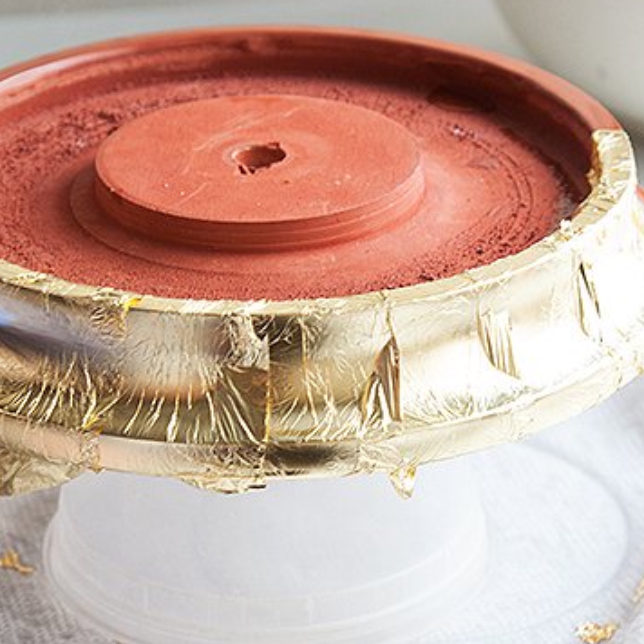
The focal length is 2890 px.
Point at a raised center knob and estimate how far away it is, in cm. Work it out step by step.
Pixel: (257, 170)
Endpoints: (98, 174), (420, 170)
Span in the image = √((420 − 98)² + (174 − 170)²) = 322 px
Physical span ≈ 8.1 cm
Distance = focal length × physical span / span in the image = 2890 × 8.1 / 322 = 72.7 cm
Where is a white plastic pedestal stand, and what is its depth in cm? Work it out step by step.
Pixel: (268, 563)
Endpoints: (44, 563), (485, 552)
Span in the image = √((485 − 44)² + (563 − 552)²) = 441 px
Physical span ≈ 11.2 cm
Distance = focal length × physical span / span in the image = 2890 × 11.2 / 441 = 73.4 cm
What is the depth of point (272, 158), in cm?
74.0
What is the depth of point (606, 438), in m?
0.826
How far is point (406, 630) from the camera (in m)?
0.740
